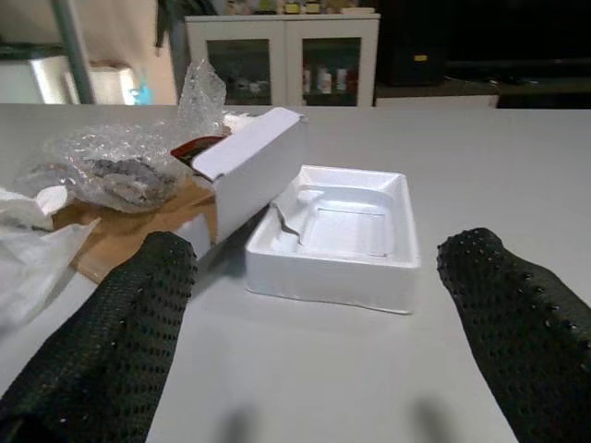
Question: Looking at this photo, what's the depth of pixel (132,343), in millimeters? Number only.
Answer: 66

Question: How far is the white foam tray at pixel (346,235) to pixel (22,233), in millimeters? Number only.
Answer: 226

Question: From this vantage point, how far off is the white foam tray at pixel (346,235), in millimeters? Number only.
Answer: 285

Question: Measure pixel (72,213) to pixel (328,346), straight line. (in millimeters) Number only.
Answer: 232

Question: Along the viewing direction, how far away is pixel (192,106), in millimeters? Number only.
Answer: 337

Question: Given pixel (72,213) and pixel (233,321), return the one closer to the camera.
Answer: pixel (233,321)

